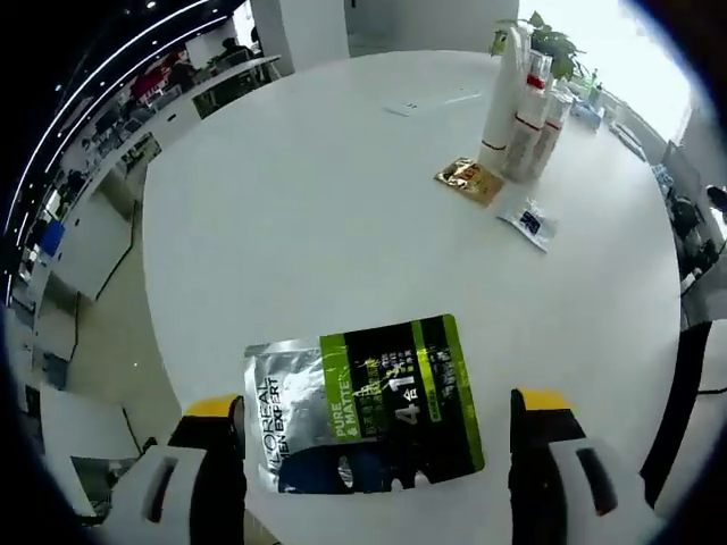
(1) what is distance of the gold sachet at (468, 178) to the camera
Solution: 23.0 centimeters
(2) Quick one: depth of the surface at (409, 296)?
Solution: 18.0 centimeters
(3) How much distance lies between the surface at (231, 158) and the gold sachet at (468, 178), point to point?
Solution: 35.2 centimeters
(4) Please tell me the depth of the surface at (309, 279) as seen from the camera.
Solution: 19.2 centimeters
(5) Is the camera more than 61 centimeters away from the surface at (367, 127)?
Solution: no
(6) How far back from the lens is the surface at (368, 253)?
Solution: 19.8 centimeters
